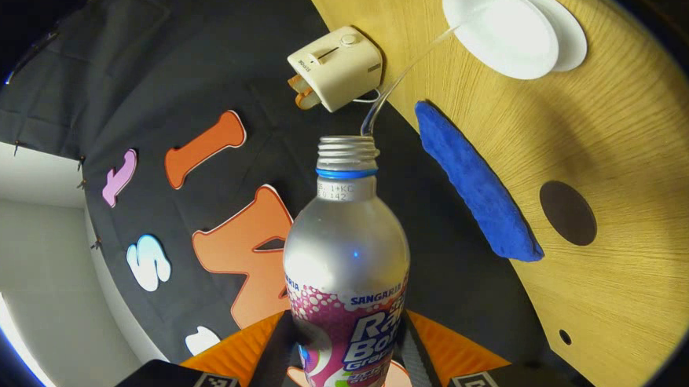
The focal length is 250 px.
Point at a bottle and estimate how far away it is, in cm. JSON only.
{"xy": [346, 257], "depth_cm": 9.4}
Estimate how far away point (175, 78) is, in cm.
52.0
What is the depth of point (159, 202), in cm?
67.8
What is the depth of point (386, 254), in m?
0.099
